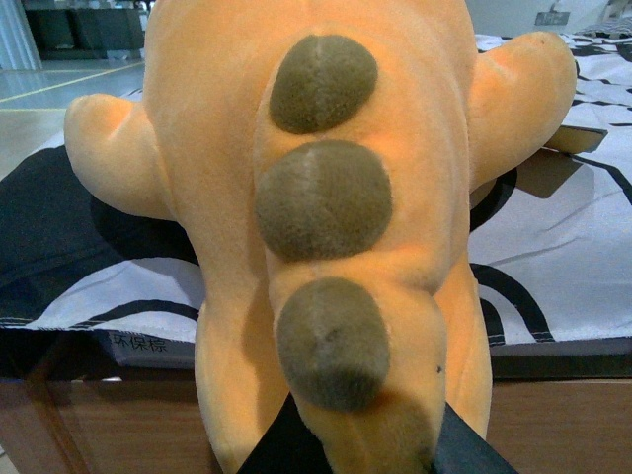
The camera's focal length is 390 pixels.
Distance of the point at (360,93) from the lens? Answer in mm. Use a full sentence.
The range from the camera to the point at (360,93) is 62 millimetres.
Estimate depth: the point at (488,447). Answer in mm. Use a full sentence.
Looking through the camera, the point at (488,447) is about 62 millimetres away.
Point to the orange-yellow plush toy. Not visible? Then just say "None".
(326,197)
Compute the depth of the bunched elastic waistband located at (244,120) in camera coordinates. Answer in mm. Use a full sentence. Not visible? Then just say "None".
None
